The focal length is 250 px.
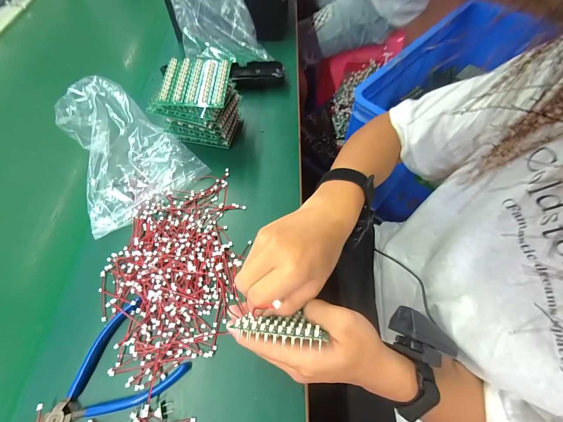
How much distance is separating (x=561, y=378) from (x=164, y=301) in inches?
14.77

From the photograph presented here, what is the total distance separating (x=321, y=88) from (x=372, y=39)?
0.927 feet

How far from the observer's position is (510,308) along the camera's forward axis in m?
0.254

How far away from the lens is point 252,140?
42.5cm

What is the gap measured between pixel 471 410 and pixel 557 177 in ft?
0.801

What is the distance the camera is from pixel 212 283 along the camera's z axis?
314 millimetres

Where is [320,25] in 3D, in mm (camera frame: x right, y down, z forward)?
(147, -697, 933)

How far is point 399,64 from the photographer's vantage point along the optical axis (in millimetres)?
608

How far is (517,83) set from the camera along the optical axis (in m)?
0.234

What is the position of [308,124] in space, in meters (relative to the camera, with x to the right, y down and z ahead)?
(0.101, -0.321, 0.913)

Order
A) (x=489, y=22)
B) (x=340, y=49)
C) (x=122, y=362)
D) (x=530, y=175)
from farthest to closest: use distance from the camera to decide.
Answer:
(x=340, y=49)
(x=489, y=22)
(x=122, y=362)
(x=530, y=175)

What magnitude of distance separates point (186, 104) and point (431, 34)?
686mm

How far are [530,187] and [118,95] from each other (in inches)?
21.13

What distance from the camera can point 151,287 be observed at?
30.0 centimetres

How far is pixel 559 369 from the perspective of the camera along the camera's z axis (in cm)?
20.3

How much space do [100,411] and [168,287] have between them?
0.414ft

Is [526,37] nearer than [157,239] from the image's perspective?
No

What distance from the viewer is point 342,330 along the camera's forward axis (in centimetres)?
20.7

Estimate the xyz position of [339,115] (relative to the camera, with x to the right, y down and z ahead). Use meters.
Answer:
(0.190, -0.311, 0.809)

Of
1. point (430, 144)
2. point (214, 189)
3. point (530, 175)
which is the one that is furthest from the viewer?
point (214, 189)

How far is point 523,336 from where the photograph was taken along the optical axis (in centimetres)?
23.7

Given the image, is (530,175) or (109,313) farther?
(109,313)

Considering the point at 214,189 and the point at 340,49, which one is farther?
the point at 340,49
